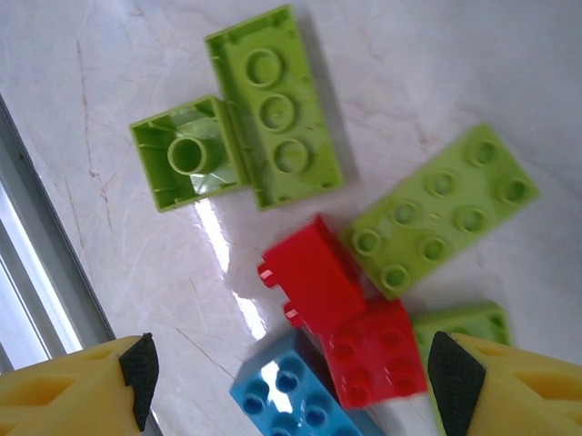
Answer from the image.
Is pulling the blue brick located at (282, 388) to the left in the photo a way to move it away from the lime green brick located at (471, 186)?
yes
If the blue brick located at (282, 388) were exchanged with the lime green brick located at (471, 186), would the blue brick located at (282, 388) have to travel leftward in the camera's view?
no
